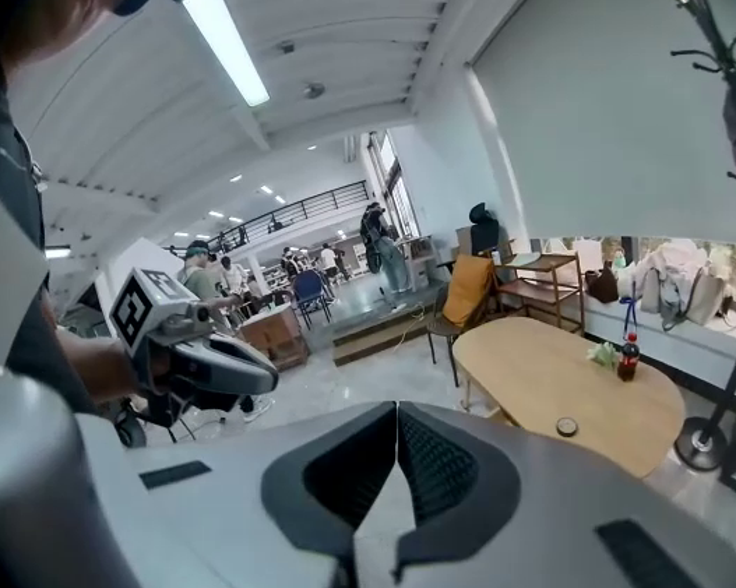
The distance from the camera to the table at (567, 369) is 0.53 m.
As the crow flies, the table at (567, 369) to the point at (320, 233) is 3.90 m.
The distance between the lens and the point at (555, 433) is 0.36 m.
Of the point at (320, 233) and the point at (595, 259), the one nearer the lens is the point at (595, 259).
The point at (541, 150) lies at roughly 1.12 m from the camera.
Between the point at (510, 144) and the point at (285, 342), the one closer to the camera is the point at (510, 144).
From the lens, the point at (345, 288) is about 3.80 m away.
